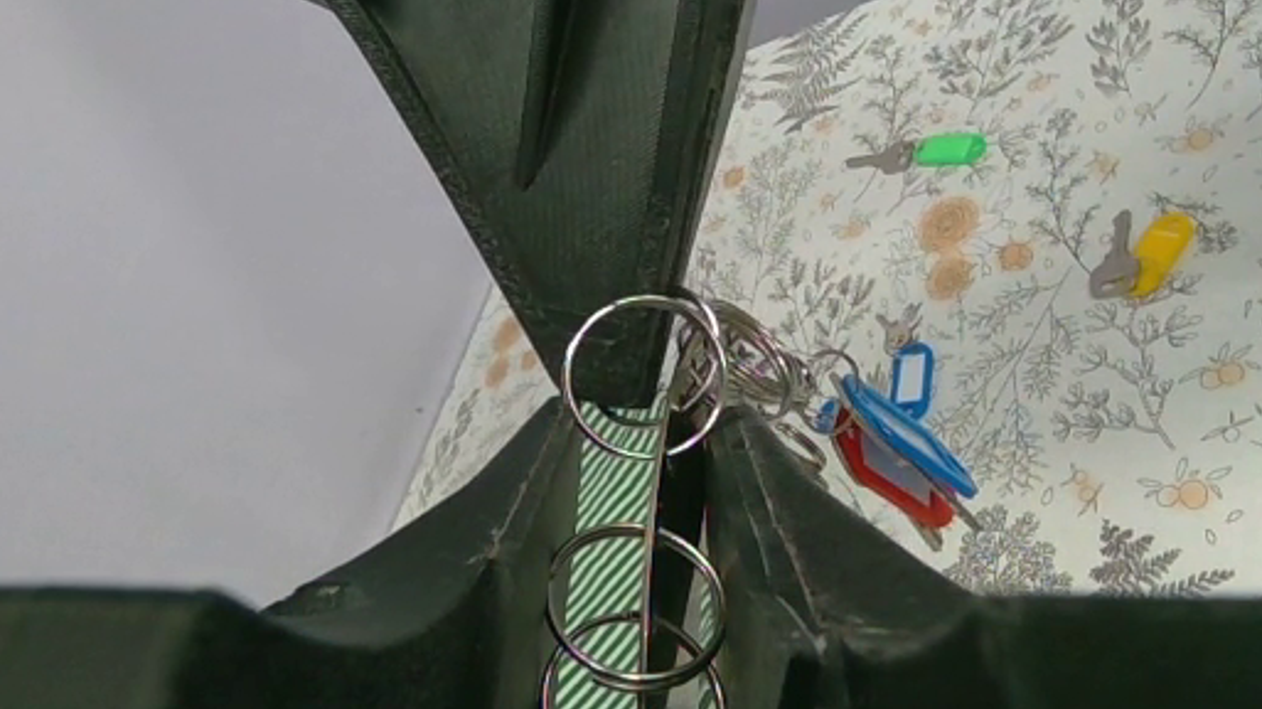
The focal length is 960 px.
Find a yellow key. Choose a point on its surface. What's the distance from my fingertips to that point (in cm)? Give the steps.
Where the fingertips would meet: pixel (638, 423), depth ≈ 14.9 cm
Yellow key: pixel (1167, 240), depth ≈ 46.5 cm
Ahead = object depth - fingertip depth = 46.5 - 14.9 = 31.6 cm
Right of the fingertips ≈ 25.1 cm
Down from the fingertips ≈ -5.0 cm
Straight-line distance = √(ahead² + right² + down²) = √(31.6² + 25.1² + (-5.0)²) = 40.7 cm
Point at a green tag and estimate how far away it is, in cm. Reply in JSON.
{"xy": [943, 148], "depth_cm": 60.4}
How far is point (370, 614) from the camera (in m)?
0.067
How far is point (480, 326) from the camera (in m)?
0.869
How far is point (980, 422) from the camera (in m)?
0.479
